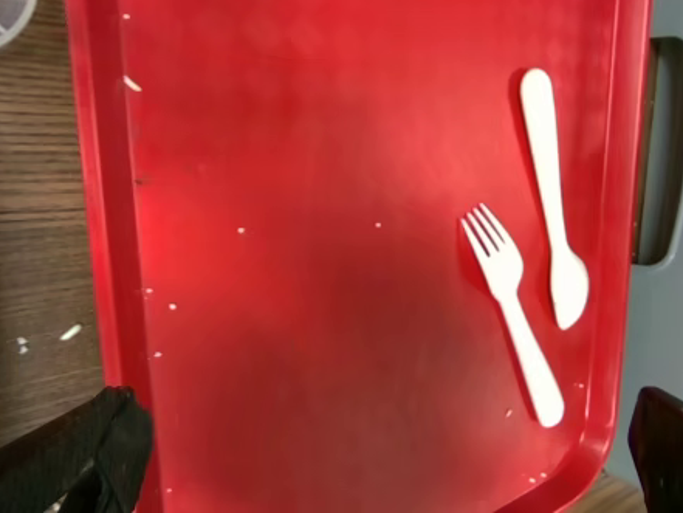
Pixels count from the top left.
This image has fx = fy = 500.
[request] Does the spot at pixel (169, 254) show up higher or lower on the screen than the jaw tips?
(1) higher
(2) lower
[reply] (1)
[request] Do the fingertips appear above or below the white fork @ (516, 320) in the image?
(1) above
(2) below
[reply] (2)
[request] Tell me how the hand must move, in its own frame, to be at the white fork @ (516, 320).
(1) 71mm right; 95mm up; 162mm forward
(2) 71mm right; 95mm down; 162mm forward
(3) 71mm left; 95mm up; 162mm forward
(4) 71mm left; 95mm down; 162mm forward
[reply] (2)
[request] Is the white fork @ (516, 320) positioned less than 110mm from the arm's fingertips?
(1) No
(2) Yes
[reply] (1)
